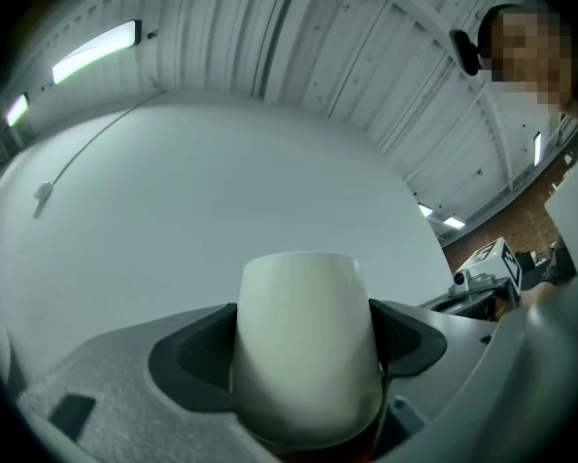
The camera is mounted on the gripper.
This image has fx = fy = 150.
**How far does the surface at (385, 164) lie from the point of view of this shot? [centimetres] Number only.**
85.9

**What is the Euclidean distance between the surface at (286, 132) and the surface at (178, 174)? [centimetres] Number only.**
55.9

**Do you think the surface at (320, 148) or the surface at (417, 139) is closer to the camera?**
surface at (320, 148)

**What's the depth to the surface at (286, 132)? [centimetres] Number only.**
68.5

**Does the surface at (232, 295) or the surface at (178, 174) sit farther from the camera?**
surface at (178, 174)

**What is the depth value of the surface at (294, 238)? [centimetres] Number only.**
37.5

